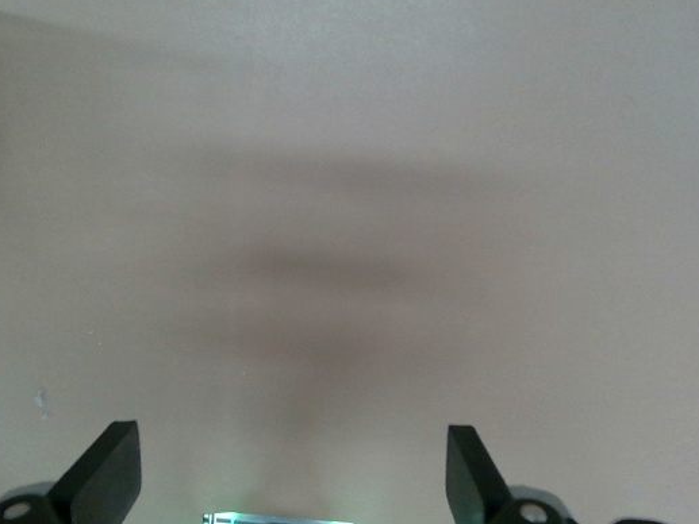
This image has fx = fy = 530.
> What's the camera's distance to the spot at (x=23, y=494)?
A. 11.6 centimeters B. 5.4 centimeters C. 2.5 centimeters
A.
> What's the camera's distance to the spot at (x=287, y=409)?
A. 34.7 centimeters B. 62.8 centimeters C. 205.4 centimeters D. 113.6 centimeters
B.
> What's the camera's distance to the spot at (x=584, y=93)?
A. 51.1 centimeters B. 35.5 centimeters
A.
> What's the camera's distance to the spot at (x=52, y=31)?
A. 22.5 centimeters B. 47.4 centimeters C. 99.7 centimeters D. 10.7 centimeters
B.
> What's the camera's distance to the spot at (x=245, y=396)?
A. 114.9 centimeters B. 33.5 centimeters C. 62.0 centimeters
C.
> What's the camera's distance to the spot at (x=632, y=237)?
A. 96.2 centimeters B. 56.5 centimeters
B.
